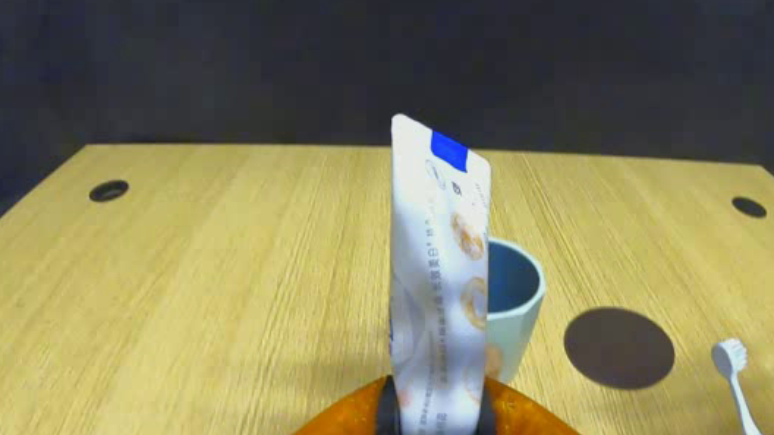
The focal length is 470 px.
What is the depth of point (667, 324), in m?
0.380
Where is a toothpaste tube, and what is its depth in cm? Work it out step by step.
Location: (440, 173)
Endpoints: (390, 349), (485, 349)
Span in the image = 485 − 390 = 95 px
True span ≈ 2.6 cm
Distance from the camera = focal length × true span / span in the image = 470 × 2.6 / 95 = 12.9 cm
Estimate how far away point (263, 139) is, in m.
0.638
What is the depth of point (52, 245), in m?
0.413
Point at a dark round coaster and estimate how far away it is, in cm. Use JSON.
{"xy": [616, 341], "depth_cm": 36.2}
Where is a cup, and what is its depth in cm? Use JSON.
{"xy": [518, 283], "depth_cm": 29.9}
